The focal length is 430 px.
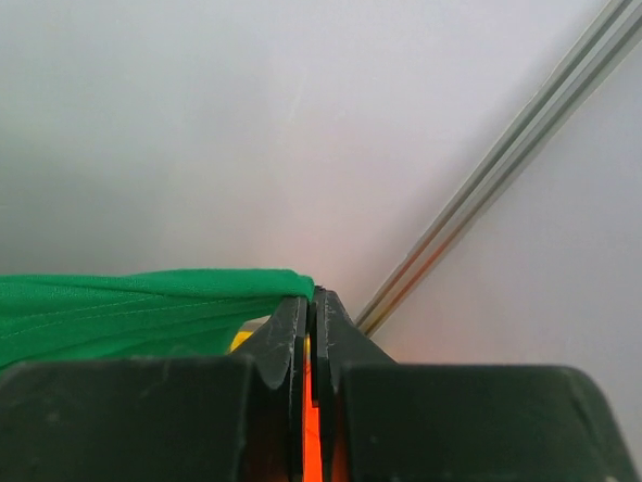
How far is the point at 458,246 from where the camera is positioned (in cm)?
56.6

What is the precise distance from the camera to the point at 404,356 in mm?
651

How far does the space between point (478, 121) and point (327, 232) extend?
0.755 feet

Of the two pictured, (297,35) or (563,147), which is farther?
(563,147)

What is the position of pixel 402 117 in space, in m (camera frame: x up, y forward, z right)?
(0.129, 0.447, 0.086)

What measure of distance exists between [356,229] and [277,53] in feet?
0.86

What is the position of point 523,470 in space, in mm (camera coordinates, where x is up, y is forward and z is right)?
(-16, 29, 14)

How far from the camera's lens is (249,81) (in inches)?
15.59

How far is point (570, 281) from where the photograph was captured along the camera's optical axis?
406 mm

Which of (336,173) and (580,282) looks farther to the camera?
(336,173)

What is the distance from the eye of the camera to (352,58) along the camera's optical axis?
39.1 centimetres

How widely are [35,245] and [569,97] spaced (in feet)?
2.05

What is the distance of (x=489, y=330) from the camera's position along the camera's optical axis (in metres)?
0.49

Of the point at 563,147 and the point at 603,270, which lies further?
the point at 563,147

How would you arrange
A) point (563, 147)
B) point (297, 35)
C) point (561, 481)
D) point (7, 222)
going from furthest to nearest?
1. point (7, 222)
2. point (563, 147)
3. point (297, 35)
4. point (561, 481)

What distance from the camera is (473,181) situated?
0.52 metres

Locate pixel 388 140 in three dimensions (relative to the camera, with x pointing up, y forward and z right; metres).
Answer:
(0.110, 0.468, 0.074)

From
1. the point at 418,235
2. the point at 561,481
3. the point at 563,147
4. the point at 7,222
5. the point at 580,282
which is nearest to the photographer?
the point at 561,481

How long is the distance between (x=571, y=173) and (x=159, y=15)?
405mm

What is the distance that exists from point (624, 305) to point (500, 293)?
139mm

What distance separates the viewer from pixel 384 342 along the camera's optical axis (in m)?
0.71

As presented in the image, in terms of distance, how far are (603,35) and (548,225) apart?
0.587 feet

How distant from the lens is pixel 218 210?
0.52 metres
